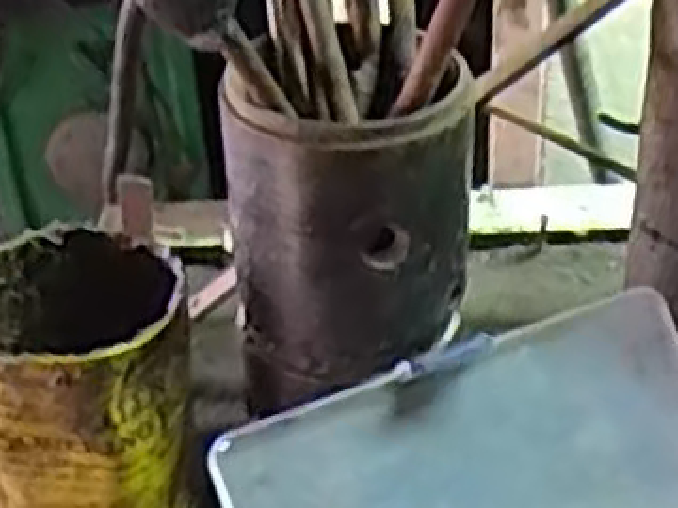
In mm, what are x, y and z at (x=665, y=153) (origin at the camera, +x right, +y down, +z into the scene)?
(119, -37, 465)

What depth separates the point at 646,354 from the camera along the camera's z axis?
45.4 cm

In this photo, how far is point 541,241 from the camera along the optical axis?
2.066ft

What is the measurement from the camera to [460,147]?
0.408 metres

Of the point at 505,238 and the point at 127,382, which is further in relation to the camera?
the point at 505,238

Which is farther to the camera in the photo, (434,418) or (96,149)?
(96,149)

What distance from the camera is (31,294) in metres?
0.462

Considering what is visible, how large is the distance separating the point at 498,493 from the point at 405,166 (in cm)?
12.1

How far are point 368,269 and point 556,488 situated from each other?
0.344 feet

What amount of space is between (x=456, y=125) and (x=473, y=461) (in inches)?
4.63

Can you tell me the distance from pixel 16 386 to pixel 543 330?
17.7cm

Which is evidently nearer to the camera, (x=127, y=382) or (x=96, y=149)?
(x=127, y=382)

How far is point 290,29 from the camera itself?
17.06 inches

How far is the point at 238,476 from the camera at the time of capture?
409mm

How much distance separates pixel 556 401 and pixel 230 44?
0.563ft

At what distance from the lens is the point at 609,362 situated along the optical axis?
451 mm

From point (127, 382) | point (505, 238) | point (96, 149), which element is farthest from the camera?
point (96, 149)

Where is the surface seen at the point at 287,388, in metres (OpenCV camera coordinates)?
(-0.018, 0.047, 0.449)

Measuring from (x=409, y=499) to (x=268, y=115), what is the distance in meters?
0.138

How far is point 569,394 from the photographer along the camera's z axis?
447mm

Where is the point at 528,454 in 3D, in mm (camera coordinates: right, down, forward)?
(65, 69, 441)

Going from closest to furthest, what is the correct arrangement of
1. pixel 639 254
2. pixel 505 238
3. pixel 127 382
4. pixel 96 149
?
pixel 127 382 → pixel 639 254 → pixel 505 238 → pixel 96 149

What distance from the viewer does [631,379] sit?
17.77 inches
